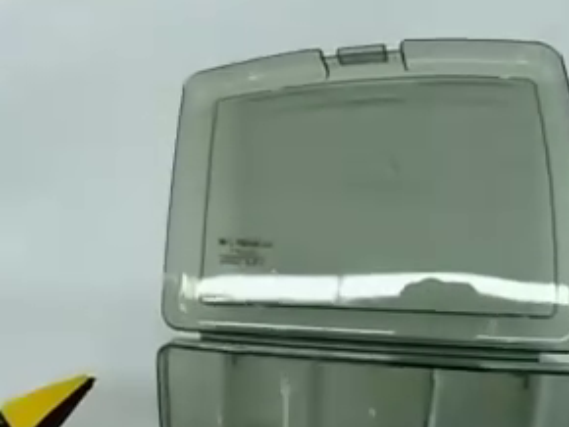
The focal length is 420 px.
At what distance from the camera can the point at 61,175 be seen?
0.837 ft

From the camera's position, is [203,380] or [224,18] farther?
[224,18]

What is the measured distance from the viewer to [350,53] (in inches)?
6.35

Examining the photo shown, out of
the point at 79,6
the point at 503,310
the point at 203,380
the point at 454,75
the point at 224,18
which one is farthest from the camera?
the point at 79,6

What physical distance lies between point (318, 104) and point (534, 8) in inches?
4.97

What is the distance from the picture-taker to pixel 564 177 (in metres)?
0.127

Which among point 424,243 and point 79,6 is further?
point 79,6

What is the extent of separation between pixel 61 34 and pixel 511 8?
31.2 centimetres

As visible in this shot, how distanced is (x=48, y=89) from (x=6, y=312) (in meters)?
0.176

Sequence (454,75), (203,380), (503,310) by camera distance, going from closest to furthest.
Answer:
(503,310)
(454,75)
(203,380)

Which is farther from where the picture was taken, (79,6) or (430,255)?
(79,6)

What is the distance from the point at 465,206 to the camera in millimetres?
141

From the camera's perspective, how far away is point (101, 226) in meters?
0.234

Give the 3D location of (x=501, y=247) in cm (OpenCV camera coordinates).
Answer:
(7.6, 0.9, 13.3)

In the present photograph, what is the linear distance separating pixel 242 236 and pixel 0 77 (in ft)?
1.072

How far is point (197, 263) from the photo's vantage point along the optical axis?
0.561 feet

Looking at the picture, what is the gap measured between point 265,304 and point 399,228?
0.058m

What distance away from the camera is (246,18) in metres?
0.218

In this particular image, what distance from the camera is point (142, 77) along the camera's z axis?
0.785 feet

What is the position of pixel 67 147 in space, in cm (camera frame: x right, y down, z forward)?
(-14.6, -5.2, 25.6)

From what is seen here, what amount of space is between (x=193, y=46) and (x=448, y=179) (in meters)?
0.164

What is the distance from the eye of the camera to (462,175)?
0.144 metres

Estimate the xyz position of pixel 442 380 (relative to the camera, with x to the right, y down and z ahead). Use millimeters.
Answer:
(67, 68, 155)
